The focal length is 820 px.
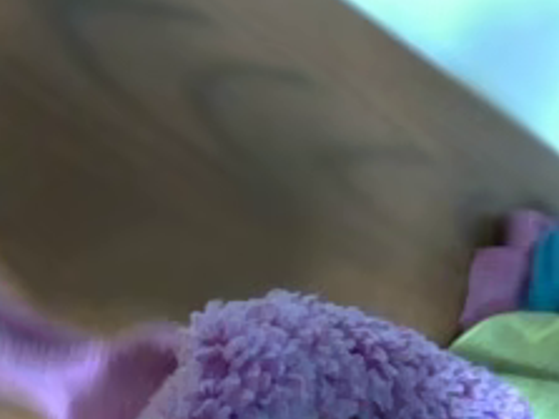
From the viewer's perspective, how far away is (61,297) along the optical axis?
368mm

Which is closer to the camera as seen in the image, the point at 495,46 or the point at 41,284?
the point at 41,284

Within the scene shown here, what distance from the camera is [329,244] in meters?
0.495

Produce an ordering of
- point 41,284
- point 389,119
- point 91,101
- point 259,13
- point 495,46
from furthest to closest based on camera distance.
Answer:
1. point 495,46
2. point 389,119
3. point 259,13
4. point 91,101
5. point 41,284

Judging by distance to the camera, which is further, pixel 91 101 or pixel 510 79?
pixel 510 79

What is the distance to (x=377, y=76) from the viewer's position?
54.0cm

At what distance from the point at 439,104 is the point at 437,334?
15.9 centimetres

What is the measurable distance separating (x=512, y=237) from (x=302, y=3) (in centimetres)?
23.1

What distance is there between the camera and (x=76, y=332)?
37.2 centimetres

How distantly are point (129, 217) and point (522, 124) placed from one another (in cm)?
37.7

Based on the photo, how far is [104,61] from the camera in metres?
0.393

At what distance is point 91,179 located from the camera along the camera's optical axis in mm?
384

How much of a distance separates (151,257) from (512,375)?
0.265 m

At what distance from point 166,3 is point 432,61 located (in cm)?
23.2

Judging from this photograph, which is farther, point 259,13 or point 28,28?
point 259,13

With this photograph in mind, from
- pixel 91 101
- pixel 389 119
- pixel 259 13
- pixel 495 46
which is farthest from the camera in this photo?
pixel 495 46

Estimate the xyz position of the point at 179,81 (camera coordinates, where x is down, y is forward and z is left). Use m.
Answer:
(-0.068, 0.426, 0.054)

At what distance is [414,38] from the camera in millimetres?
575

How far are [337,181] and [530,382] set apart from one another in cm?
17.7

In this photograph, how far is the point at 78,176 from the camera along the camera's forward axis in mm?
379

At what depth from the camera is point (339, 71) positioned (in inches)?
20.27

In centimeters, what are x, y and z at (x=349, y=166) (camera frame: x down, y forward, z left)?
(-2.7, 51.3, -4.1)

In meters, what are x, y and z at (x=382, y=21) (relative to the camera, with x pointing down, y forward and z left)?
(-0.126, 0.553, -0.067)
